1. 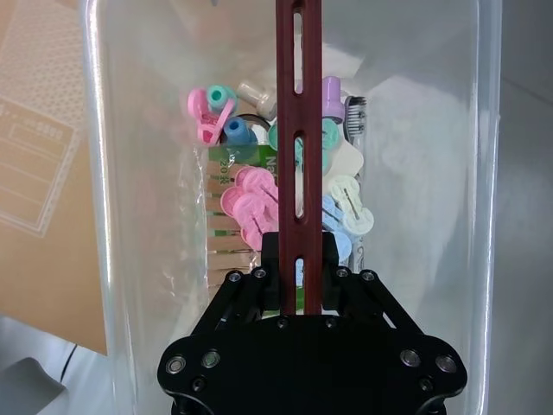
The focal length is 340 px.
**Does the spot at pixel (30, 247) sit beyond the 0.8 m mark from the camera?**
No

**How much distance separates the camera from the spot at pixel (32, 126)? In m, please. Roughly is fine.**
0.49 m

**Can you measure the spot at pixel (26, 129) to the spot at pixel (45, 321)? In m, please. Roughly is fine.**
0.29 m

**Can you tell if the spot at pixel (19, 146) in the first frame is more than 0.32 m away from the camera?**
Yes

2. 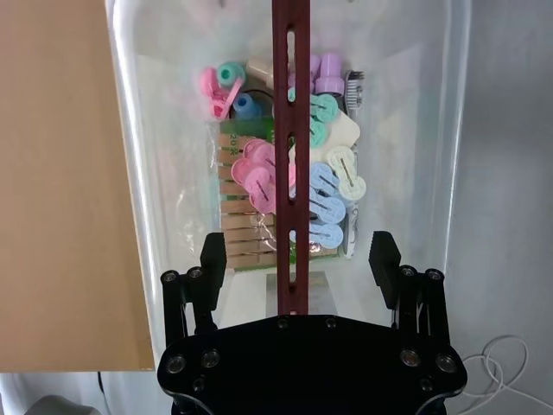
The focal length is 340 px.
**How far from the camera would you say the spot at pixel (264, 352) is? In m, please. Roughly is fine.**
0.11 m

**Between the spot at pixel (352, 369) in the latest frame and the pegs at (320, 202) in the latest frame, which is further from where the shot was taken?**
The pegs at (320, 202) in the latest frame

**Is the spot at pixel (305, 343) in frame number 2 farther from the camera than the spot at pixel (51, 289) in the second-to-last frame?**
No

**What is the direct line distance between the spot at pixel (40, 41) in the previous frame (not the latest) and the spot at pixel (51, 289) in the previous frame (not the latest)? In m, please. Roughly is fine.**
0.36 m

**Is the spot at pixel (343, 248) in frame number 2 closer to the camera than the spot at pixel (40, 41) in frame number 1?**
Yes

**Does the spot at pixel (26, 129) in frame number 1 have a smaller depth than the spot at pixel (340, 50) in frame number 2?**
No

